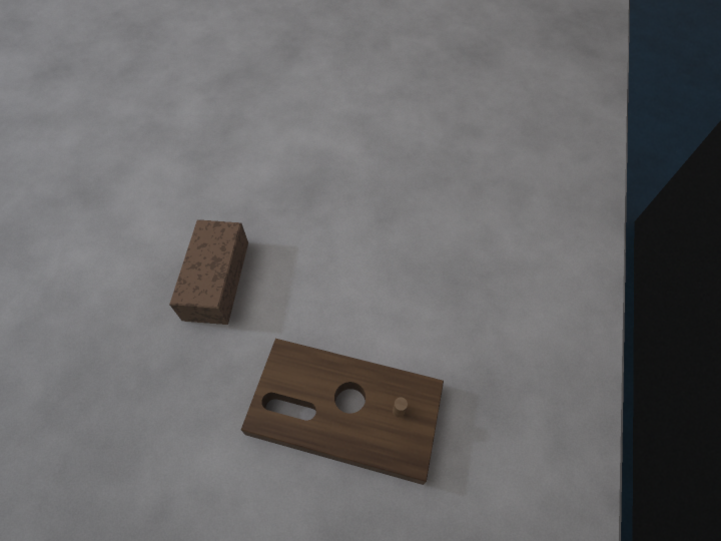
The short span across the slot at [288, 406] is 0.010 m.
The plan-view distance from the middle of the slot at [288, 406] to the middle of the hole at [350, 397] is 0.034 m.
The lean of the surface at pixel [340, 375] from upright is 90 deg.
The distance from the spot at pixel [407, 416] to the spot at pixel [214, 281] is 0.138 m.
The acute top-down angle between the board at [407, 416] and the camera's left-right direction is 15 deg.
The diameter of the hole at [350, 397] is 0.017 m.
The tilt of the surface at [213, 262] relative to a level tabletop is 0 deg.
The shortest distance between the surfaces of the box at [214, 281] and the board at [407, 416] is 0.036 m.
